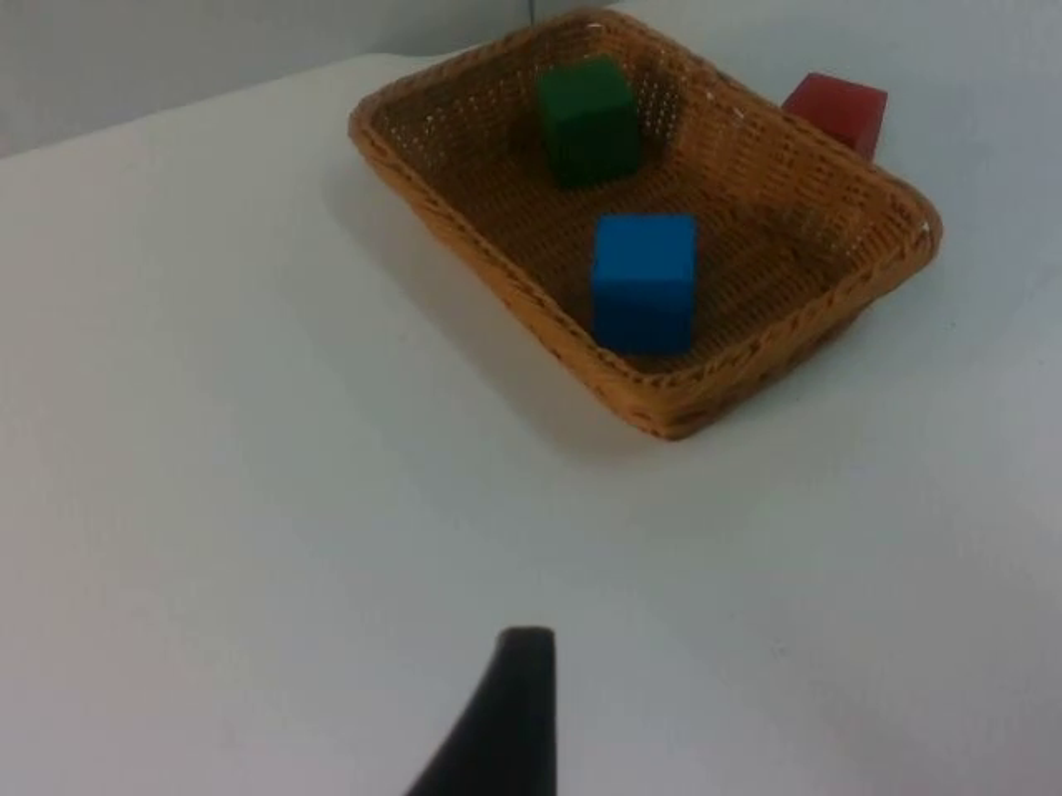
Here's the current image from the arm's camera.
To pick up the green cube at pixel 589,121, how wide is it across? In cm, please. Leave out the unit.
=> 5.6
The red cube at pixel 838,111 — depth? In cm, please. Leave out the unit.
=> 57.5
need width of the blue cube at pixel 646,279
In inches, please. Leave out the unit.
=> 1.9
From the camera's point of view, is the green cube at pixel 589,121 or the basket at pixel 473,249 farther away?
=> green cube
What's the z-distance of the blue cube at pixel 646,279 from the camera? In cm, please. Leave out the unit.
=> 47.9
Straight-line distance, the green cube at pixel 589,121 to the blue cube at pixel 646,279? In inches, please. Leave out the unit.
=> 5.6
